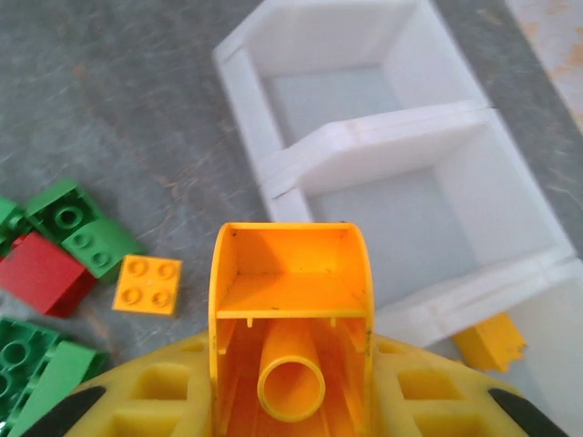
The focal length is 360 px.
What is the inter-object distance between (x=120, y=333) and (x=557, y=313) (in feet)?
0.971

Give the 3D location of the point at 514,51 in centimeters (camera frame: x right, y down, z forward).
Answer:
(27.2, -20.4, 43.7)

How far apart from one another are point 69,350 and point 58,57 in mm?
228

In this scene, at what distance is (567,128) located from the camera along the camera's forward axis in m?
0.412

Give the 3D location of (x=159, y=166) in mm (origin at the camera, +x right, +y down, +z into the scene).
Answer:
(-103, -38, 270)

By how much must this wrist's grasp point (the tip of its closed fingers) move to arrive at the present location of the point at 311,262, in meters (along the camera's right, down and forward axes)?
(0.004, -0.022, 0.003)

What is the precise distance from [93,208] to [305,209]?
0.140 meters

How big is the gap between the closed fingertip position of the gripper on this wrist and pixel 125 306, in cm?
14.1

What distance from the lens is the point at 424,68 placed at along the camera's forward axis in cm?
30.9

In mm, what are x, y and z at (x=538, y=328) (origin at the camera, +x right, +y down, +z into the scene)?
(181, 84, 262)

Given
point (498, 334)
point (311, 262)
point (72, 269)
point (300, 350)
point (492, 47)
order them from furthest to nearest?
point (492, 47)
point (498, 334)
point (72, 269)
point (311, 262)
point (300, 350)

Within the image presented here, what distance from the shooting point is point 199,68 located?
0.310 metres

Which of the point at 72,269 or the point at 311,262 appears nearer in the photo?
the point at 311,262

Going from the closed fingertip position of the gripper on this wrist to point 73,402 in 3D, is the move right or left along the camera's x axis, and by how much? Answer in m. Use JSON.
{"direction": "left", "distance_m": 0.037}

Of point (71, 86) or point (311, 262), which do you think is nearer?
point (311, 262)

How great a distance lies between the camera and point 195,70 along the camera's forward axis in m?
0.309

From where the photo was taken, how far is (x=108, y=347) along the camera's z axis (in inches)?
8.69

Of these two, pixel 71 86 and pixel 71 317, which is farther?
pixel 71 86

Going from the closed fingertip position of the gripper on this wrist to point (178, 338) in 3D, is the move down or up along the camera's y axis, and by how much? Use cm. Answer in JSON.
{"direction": "down", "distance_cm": 4.5}

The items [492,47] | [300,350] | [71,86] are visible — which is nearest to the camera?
[300,350]

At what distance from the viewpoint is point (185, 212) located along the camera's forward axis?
10.35 inches

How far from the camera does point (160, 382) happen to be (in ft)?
0.224

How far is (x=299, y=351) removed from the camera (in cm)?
7.0

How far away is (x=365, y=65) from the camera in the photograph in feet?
1.163

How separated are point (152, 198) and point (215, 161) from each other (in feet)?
0.184

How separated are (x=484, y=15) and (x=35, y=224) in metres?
0.529

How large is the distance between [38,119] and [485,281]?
32.6 cm
